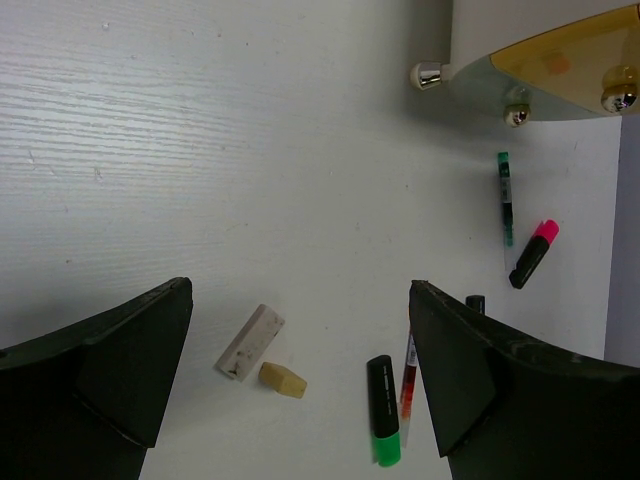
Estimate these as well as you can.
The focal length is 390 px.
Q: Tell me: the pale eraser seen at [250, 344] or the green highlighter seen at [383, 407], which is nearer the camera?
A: The pale eraser.
